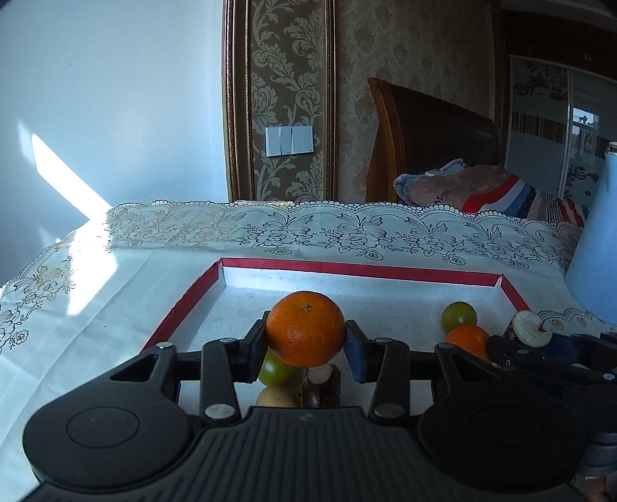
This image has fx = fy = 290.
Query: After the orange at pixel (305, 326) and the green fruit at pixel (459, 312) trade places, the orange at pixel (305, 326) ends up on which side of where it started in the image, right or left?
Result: Right.
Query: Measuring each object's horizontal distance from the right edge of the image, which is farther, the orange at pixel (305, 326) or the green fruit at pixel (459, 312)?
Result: The orange.
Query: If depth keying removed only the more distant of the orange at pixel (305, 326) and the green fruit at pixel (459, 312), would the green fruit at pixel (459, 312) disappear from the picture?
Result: Yes.
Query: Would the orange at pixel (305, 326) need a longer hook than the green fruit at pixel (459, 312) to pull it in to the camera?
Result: No.
